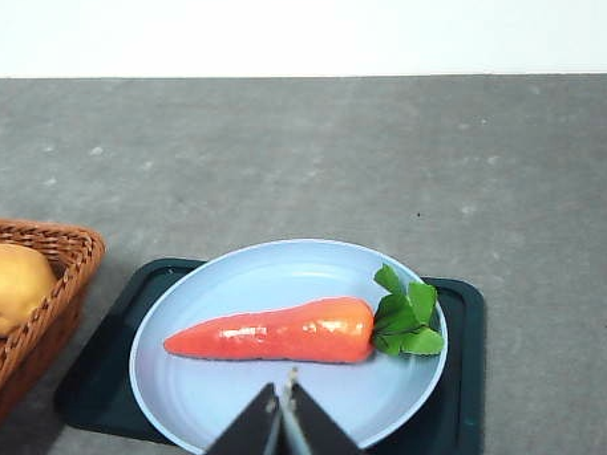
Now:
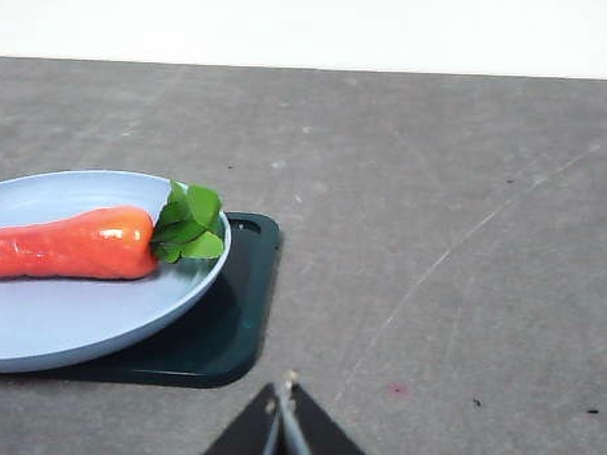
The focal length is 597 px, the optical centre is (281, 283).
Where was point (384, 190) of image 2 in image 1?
[587, 243]
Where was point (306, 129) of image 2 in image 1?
[492, 159]
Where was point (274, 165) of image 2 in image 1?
[464, 210]
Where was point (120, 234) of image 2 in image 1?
[345, 327]
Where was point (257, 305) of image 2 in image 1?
[474, 396]
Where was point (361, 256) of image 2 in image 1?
[572, 332]
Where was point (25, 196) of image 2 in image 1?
[244, 268]
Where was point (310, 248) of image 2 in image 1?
[516, 321]
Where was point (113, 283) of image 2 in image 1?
[335, 365]
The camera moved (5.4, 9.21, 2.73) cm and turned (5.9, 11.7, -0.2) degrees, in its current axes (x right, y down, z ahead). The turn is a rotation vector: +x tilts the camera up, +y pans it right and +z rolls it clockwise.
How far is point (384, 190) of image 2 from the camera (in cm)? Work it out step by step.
Match in image 1: (587, 243)
Lens distortion: small
With the camera's turn undone = (587, 243) rotated by (-5.9, -11.7, 0.2) degrees = (446, 306)
Disparity in y = 306 − 190 = 116 px
Pixels from centre = 306 − 283 = 23 px
Depth = (focal length × move down − pixels from centre × move ahead) / disparity = (597 × 9.21 − 23 × 2.73) / 116 = (5498.37 − 62.79) / 116 = 5435.58 / 116 = 46.9 cm
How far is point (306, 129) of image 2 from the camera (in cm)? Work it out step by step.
Match in image 1: (492, 159)
Lens distortion: small
With the camera's turn undone = (492, 159) rotated by (-5.9, -11.7, 0.2) degrees = (360, 227)
Disparity in y = 227 − 129 = 98 px
Pixels from centre = 227 − 283 = -56 px
Depth = (focal length × move down − pixels from centre × move ahead) / disparity = (597 × 9.21 − (-56) × 2.73) / 98 = (5498.37 − (-152.88)) / 98 = 5651.25 / 98 = 57.7 cm
